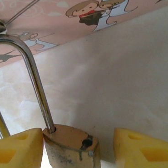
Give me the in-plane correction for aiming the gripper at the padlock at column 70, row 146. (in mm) Left: 4 millimeters, then down: 0 millimeters.
